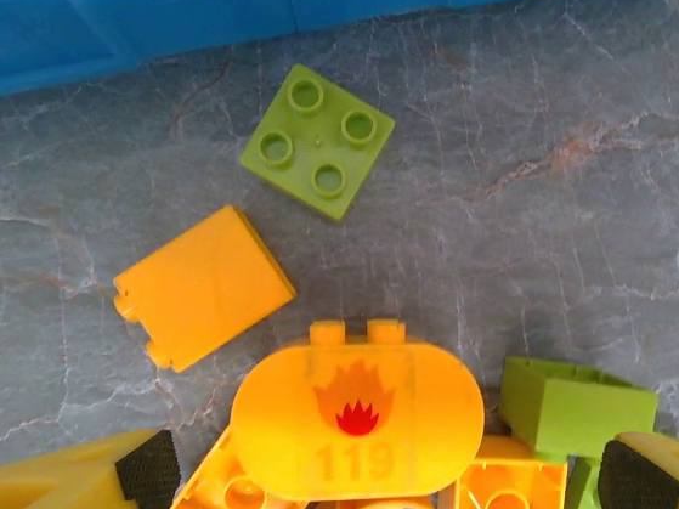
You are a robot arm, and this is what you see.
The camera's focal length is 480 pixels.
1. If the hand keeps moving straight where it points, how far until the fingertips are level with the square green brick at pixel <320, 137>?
62 millimeters.
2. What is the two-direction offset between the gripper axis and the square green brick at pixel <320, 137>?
Left: 19 millimeters, up: 50 millimeters.
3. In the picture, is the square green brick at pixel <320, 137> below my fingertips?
No.
